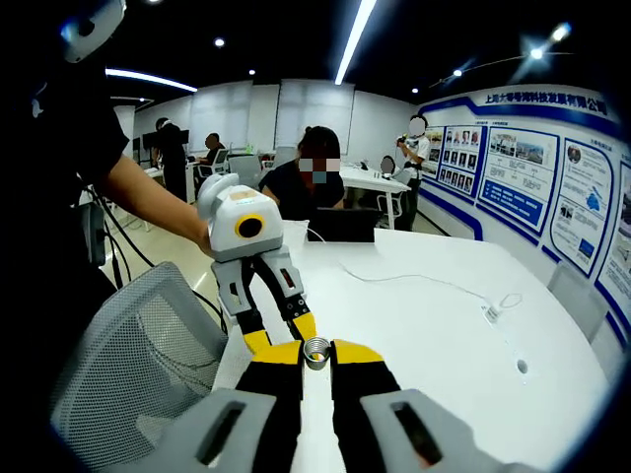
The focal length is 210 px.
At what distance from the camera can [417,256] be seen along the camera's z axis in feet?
2.096

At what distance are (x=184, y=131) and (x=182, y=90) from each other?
1359 mm

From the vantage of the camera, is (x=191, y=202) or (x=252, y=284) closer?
(x=252, y=284)

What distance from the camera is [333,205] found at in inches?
39.93

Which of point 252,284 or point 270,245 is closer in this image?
point 270,245

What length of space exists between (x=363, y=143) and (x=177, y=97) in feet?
16.364

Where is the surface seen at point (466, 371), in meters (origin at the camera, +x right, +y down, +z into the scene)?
(0.269, 0.234, 0.251)

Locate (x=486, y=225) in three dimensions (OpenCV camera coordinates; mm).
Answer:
(2170, -243, 2039)

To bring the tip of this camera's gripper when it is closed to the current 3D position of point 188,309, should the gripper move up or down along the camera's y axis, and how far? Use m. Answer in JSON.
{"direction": "down", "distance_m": 0.037}

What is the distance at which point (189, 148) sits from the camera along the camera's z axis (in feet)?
13.271

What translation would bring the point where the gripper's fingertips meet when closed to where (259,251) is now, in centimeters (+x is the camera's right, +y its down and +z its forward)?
(-6.6, -5.3, 8.6)

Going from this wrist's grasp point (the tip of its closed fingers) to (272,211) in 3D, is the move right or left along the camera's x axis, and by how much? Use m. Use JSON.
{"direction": "left", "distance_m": 0.046}

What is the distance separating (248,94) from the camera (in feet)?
11.969

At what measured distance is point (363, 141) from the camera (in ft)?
13.923

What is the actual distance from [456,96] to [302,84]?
3.241 metres

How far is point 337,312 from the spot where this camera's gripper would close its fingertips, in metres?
0.280

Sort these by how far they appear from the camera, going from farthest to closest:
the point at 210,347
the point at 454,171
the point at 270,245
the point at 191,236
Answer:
the point at 454,171 > the point at 210,347 > the point at 191,236 > the point at 270,245

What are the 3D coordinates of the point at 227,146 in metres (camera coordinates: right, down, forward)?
(-2.156, -2.293, 4.147)

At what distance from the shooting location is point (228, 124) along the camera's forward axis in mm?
3915

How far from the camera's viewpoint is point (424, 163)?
12.108ft

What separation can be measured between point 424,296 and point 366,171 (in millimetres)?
2743

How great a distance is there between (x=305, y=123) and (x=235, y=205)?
4.714m

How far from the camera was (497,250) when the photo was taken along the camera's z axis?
780 millimetres

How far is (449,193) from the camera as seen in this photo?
114.41 inches

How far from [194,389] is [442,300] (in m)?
0.558

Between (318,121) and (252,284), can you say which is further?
(318,121)

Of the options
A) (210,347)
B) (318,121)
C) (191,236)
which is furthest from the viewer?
(318,121)
